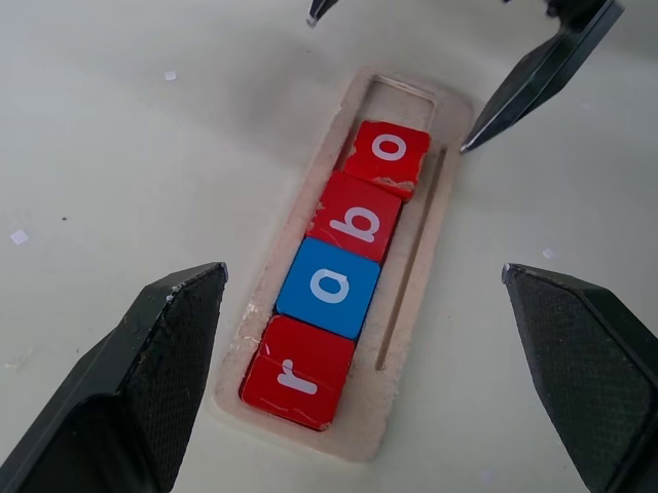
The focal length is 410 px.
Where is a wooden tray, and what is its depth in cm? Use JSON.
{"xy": [377, 95], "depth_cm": 19.3}
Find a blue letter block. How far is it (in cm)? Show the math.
Location: (330, 282)
Opposite edges: (288, 273), (369, 302)
Span in the image = √((369 − 288)² + (302 − 273)²) = 86 px
Real span ≈ 3.1 cm
Distance = focal length × real span ÷ span in the image = 410 × 3.1 ÷ 86 = 14.8 cm
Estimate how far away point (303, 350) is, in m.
0.14
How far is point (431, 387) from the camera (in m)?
0.15
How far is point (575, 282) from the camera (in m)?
0.08
